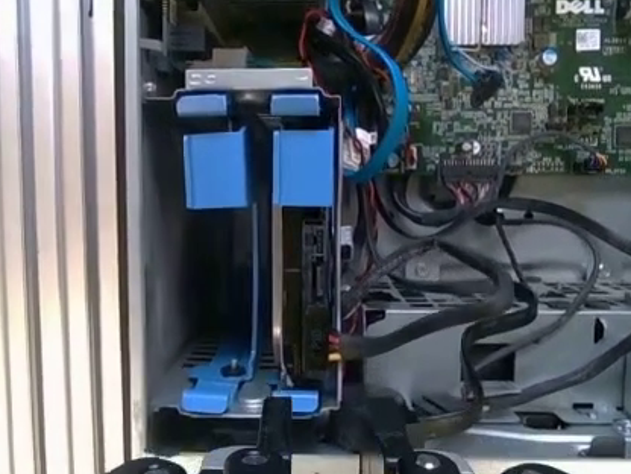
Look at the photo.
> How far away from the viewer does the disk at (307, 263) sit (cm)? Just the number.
21.6
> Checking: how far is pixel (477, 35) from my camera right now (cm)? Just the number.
33.1
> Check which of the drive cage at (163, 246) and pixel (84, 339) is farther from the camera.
pixel (84, 339)
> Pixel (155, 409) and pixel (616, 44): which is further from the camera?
pixel (616, 44)
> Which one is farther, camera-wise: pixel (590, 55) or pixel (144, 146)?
pixel (590, 55)
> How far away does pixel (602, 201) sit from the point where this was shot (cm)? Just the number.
35.6
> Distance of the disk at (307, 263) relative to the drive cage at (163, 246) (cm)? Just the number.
6.4
